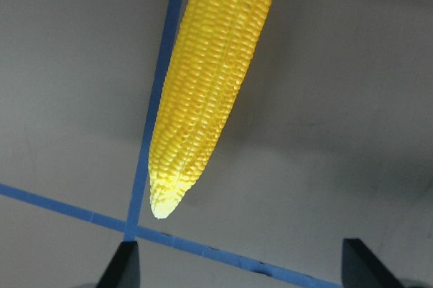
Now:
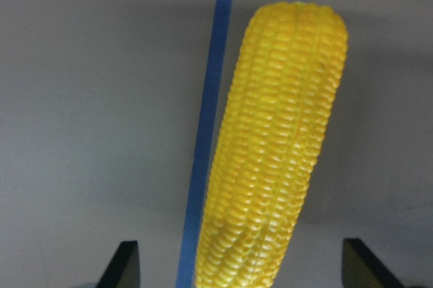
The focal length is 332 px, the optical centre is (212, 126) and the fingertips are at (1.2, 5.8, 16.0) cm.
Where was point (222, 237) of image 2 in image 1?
[167, 130]
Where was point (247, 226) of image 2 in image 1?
[185, 122]
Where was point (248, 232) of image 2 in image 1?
[186, 126]
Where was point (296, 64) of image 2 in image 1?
[229, 3]
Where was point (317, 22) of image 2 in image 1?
out of view
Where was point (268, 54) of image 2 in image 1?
out of view
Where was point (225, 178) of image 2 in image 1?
[172, 87]
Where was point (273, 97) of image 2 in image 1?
[211, 27]
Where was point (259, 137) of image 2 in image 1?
[198, 57]
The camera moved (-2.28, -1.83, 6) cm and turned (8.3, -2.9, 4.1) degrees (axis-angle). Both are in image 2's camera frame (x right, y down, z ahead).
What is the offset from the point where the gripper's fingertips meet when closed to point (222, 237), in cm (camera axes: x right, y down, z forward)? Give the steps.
Match in image 1: (167, 130)
Lens distortion: small
Corrected for the turn = (167, 130) rotated by (-8.3, 2.9, -4.1) degrees = (186, 181)
Disparity in y = 181 - 237 = -56 px
Pixels from centre = 181 - 126 = 55 px
Depth = (focal length * move down - pixels from centre * move ahead) / disparity = (332 * (-1.83) - 55 * 6) / (-56) = (-607.56 - 330) / (-56) = -937.56 / (-56) = 16.7 cm
Right of the camera = (x - centre x) * depth / focal length = (222 - 212) * 16.7 / 332 = 0.5 cm
Down from the camera = (y - centre y) * depth / focal length = (237 - 126) * 16.7 / 332 = 5.6 cm
Offset = (right, down, depth) - fingertips = (0.5, 5.6, 16.7) - (1.2, 5.8, 16.0) = (-0.7, -0.2, 0.7) cm
Is that point where the fingertips would close? maybe
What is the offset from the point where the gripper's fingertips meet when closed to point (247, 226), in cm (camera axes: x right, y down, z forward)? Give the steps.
Match in image 1: (185, 122)
Lens distortion: small
Corrected for the turn = (185, 122) rotated by (-8.3, 2.9, -4.1) degrees = (203, 172)
Disparity in y = 172 - 226 = -54 px
Pixels from centre = 172 - 126 = 46 px
Depth = (focal length * move down - pixels from centre * move ahead) / disparity = (332 * (-1.83) - 46 * 6) / (-54) = (-607.56 - 276) / (-54) = -883.56 / (-54) = 16.4 cm
Right of the camera = (x - centre x) * depth / focal length = (247 - 212) * 16.4 / 332 = 1.7 cm
Down from the camera = (y - centre y) * depth / focal length = (226 - 126) * 16.4 / 332 = 4.9 cm
Offset = (right, down, depth) - fingertips = (1.7, 4.9, 16.4) - (1.2, 5.8, 16.0) = (0.5, -0.9, 0.4) cm
Is that point where the fingertips would close? yes
